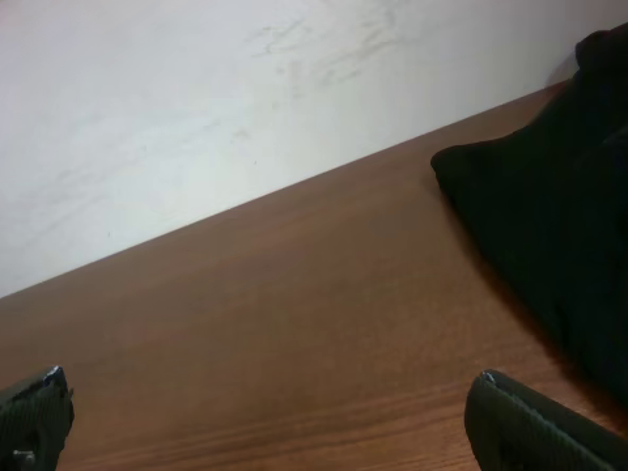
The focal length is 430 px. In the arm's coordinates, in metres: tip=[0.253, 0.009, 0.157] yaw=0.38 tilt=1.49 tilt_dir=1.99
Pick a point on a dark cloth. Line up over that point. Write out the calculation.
Dark cloth: at (567, 191)
Spot straight below the gripper: below the picture
Gap right in the picture ≈ 0.199 m
Gap up in the picture ≈ 0.258 m
Picture right, in the arm's axes = (cos(yaw), sin(yaw)) = (cos(0.38), sin(0.38)) = (0.929, 0.371)
Picture up, in the arm's axes = (-sin(yaw), cos(yaw)) = (-0.371, 0.929)
Move = gap right × picture right + gap up × picture up = 0.199 × (0.929, 0.371) + 0.258 × (-0.371, 0.929) = (0.089, 0.314) m
Target = tip + move = (0.253, 0.009) + (0.089, 0.314) = (0.342, 0.323) m
Distance to move = √(0.089² + 0.314²) = 0.326 m
Lined up before the move (within 0.02 m)? 0.326 ≥ 0.02, so no
